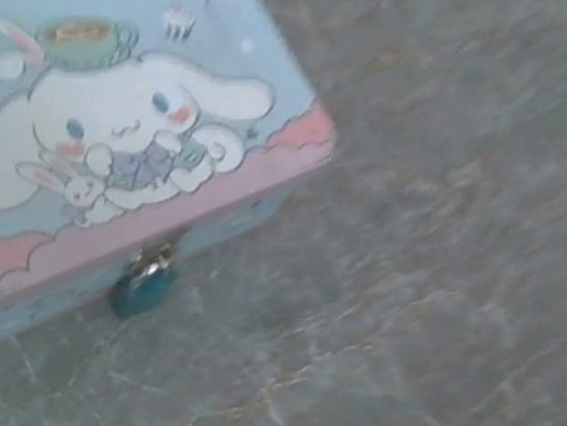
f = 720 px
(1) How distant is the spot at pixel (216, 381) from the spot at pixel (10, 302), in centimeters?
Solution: About 10.9 cm
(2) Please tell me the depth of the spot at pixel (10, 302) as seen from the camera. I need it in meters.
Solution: About 0.243 m
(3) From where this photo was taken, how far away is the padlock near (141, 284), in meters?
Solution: About 0.292 m
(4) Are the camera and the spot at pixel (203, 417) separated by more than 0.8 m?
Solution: No
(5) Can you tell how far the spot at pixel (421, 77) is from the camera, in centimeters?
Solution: About 44.9 cm
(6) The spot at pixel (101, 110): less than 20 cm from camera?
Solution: No
